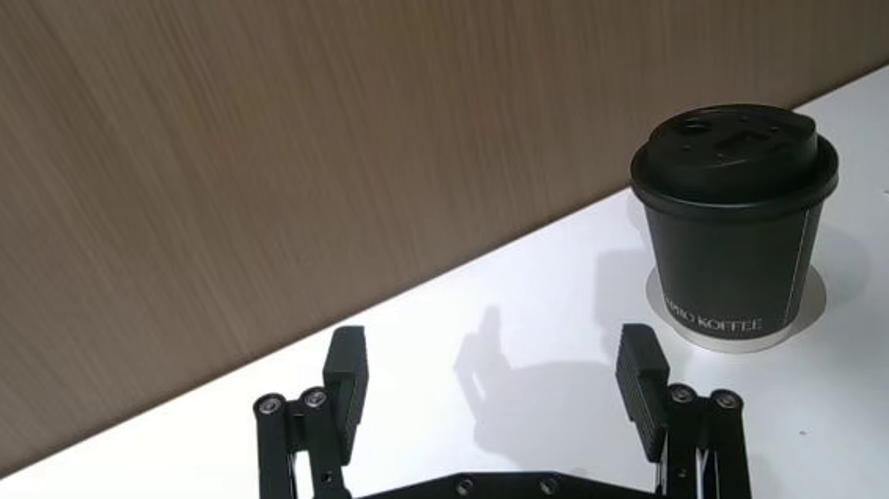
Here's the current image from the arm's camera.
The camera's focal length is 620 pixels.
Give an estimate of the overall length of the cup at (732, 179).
120 millimetres.
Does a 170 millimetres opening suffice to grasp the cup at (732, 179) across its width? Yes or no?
Yes.
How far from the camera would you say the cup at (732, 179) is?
254 millimetres.
